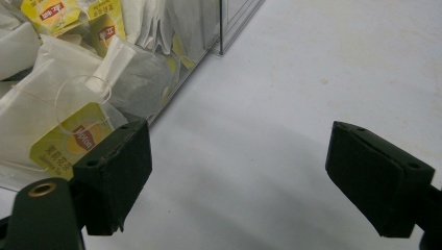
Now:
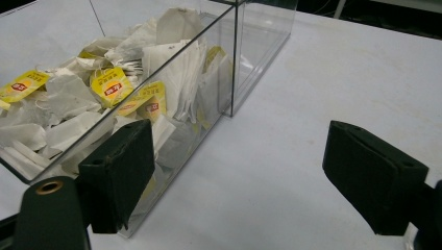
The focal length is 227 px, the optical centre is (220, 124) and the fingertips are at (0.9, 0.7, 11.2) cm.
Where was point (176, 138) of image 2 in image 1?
[143, 74]
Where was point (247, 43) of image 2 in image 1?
out of view
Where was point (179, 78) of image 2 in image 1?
out of view
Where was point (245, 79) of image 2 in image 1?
[237, 11]
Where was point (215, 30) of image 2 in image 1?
out of view
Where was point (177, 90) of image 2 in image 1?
[139, 3]
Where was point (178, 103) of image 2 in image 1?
[142, 23]
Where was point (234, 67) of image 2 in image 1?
out of view
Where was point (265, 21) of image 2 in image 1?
out of view
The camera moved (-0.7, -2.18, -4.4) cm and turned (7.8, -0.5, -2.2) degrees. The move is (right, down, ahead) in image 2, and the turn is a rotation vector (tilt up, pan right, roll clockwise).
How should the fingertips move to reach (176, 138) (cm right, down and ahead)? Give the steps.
Same point in image 1: (143, 74)
Lens distortion: small
Corrected for the turn = (143, 74) rotated by (-7.8, 0.5, 2.2) degrees = (148, 103)
Shift in y = 103 - 138 = -35 px
Pixels from centre = 103 - 124 = -21 px
Depth = (focal length * move down - pixels from centre * move ahead) / shift = (227 * (-2.18) - (-21) * (-4.4)) / (-35) = (-494.86 - 92.4) / (-35) = -587.26 / (-35) = 16.8 cm
Right of the camera = (x - centre x) * depth / focal length = (176 - 220) * 16.8 / 227 = -3.3 cm
Down from the camera = (y - centre y) * depth / focal length = (138 - 124) * 16.8 / 227 = 1.0 cm
Offset = (right, down, depth) - fingertips = (-3.3, 1.0, 16.8) - (0.9, 0.7, 11.2) = (-4.2, 0.3, 5.6) cm
Between the fingers? no
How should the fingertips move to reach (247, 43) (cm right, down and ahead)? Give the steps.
Same point in image 1: out of view, so can't triangulate
Estimated depth ≈ 18.6 cm
Right of the camera = (x - centre x) * depth / focal length = (247 - 220) * 18.6 / 227 = 2.2 cm
Down from the camera = (y - centre y) * depth / focal length = (43 - 124) * 18.6 / 227 = -6.6 cm
Offset = (right, down, depth) - fingertips = (2.2, -6.6, 18.6) - (0.9, 0.7, 11.2) = (1.3, -7.3, 7.4) cm
Between the fingers? no
